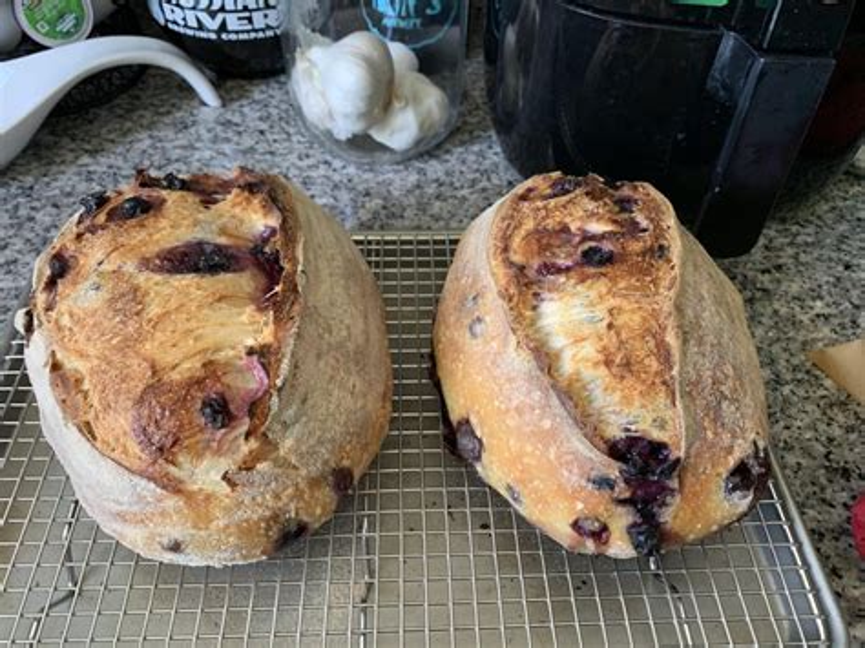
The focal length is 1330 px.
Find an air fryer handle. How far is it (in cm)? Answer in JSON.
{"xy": [756, 137], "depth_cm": 73.3}
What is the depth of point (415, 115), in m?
0.885
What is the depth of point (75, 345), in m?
0.645
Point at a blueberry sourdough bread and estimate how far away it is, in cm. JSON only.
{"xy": [208, 364], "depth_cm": 63.4}
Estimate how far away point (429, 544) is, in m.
0.676
